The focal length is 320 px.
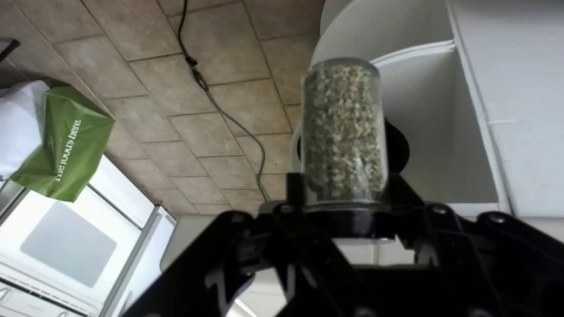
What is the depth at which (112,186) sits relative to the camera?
2031mm

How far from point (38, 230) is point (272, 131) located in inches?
49.48

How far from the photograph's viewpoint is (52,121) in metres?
1.47

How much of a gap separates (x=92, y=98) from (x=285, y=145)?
3.284ft

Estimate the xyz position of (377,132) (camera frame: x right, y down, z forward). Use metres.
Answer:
(0.041, -0.012, 0.142)

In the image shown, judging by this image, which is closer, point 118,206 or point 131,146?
point 131,146

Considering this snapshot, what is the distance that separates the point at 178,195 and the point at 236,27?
4.714 feet

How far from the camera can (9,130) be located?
4.574 ft

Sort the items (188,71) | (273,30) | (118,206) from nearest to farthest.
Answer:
1. (273,30)
2. (188,71)
3. (118,206)

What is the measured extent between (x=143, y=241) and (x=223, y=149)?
102.5 centimetres

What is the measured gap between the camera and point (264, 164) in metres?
1.77

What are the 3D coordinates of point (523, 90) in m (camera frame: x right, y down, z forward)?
(0.257, -0.074, 0.348)

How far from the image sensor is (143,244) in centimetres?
223.2

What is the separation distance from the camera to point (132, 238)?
2.17m

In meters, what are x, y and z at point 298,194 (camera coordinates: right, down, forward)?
(0.006, 0.015, 0.141)

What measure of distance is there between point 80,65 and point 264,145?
35.94 inches

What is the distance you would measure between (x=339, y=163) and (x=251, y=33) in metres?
1.14

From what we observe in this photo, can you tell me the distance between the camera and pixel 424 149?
57.3 cm

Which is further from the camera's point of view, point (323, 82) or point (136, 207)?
point (136, 207)

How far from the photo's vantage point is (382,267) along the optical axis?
9.7 cm

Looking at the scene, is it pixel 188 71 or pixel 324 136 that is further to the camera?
pixel 188 71

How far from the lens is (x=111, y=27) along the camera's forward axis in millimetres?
1275

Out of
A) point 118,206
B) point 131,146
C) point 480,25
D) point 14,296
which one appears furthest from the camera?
point 118,206
